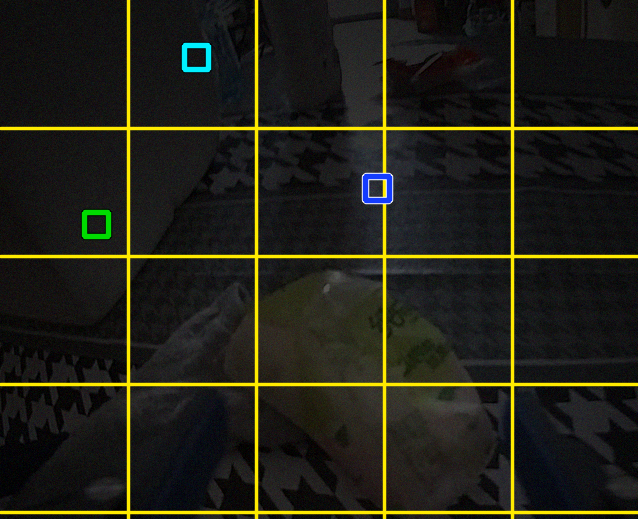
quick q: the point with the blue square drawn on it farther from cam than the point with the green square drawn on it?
yes
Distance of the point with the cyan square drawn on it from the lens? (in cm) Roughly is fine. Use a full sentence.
Along the camera's viewing axis, the point with the cyan square drawn on it is 27 cm out.
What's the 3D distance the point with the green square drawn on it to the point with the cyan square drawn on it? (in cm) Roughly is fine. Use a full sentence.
The point with the green square drawn on it and the point with the cyan square drawn on it are 13 cm apart.
